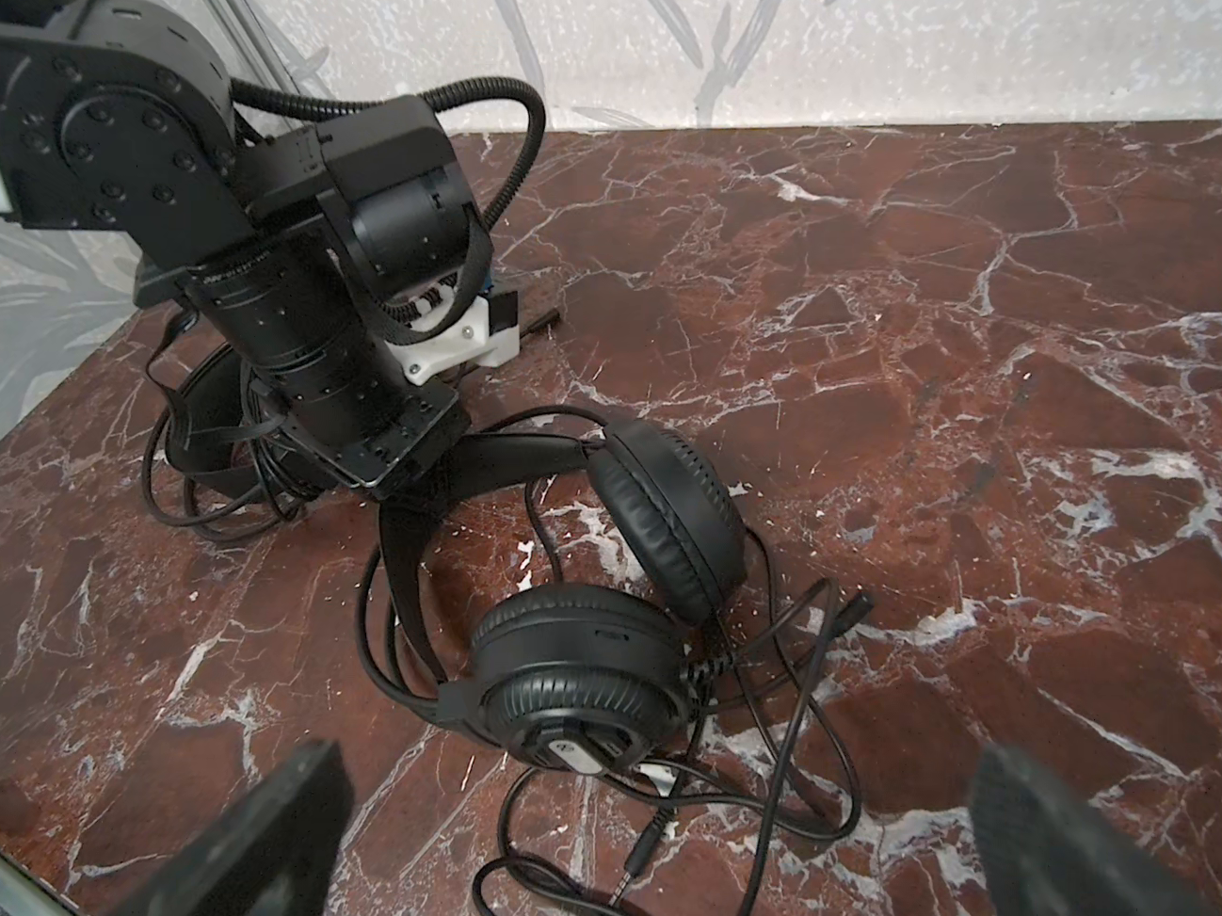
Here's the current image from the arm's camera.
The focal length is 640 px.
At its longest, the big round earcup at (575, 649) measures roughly 3.3 inches.
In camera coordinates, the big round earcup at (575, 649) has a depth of 9.6 inches.
